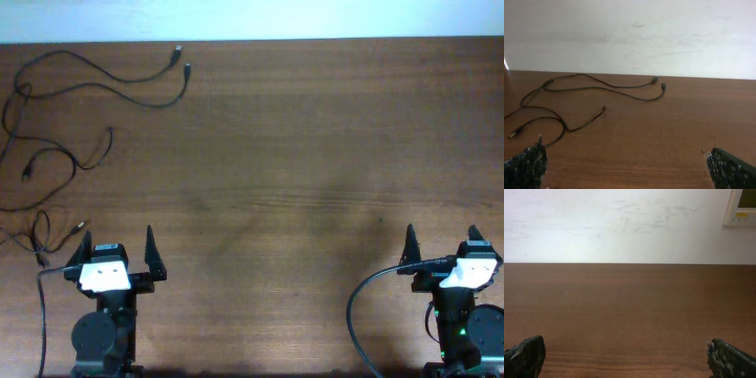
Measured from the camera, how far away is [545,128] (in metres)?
0.371

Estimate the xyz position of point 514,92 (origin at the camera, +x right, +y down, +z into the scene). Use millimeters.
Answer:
(-349, -6, 515)

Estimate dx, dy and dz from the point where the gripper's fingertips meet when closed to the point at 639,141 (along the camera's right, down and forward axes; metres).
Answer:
(0.018, 0.060, 0.241)

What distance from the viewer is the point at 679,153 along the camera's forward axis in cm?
31.2

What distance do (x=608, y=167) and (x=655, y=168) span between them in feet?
0.257

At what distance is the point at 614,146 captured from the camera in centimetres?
32.6

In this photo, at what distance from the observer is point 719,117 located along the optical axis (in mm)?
402

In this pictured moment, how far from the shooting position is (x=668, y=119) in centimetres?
39.9

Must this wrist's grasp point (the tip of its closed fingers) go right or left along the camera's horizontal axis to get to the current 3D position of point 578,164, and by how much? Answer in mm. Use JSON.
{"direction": "left", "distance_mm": 88}

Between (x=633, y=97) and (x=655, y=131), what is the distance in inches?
5.79

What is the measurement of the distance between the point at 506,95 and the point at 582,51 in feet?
0.895

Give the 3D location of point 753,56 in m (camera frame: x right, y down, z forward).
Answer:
(0.410, -0.126, 0.553)

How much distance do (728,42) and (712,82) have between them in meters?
0.136

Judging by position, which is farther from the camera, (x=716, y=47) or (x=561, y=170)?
(x=716, y=47)

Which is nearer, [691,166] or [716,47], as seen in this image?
[691,166]

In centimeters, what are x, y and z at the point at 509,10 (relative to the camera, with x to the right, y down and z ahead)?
(-40.8, -28.4, 57.6)

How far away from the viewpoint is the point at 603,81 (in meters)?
0.578

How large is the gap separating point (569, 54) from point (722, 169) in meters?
0.636

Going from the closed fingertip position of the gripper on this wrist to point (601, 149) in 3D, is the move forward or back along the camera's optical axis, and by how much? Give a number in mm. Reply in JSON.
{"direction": "forward", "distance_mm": 225}

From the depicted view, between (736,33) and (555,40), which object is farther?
(555,40)

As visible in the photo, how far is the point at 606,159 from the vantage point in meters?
0.300

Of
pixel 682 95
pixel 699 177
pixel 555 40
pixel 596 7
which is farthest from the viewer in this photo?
pixel 555 40

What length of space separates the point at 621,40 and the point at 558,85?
0.256 metres

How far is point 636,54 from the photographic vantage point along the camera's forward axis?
23.55 inches

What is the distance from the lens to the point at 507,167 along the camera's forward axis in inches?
2.63

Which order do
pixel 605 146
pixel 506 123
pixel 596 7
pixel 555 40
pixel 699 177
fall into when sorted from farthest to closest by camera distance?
pixel 555 40, pixel 596 7, pixel 506 123, pixel 605 146, pixel 699 177

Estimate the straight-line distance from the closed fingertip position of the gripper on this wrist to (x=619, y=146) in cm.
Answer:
24.0
